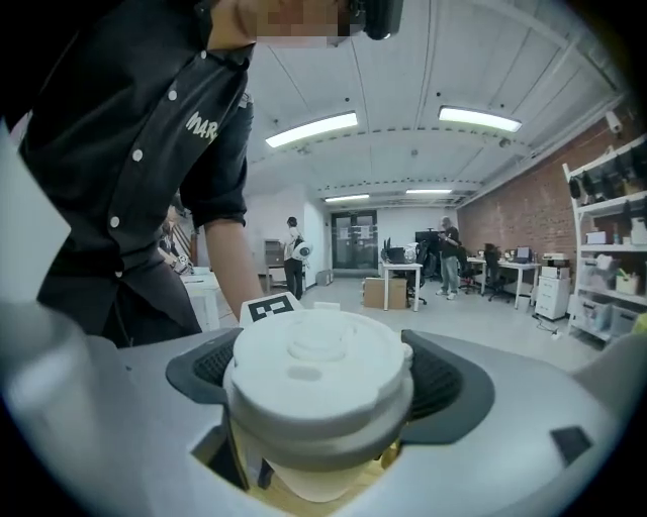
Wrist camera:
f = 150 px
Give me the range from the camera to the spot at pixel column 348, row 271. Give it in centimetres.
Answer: I'd estimate 570.7 cm.
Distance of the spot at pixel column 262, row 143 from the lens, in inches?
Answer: It's 92.5 in away.
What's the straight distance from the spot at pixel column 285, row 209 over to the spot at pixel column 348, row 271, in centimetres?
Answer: The distance is about 318.0 cm.
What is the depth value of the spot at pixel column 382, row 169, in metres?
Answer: I'd say 3.214 m.
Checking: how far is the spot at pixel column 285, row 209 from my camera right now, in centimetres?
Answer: Roughly 412.8 cm.
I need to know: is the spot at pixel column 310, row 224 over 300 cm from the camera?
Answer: yep
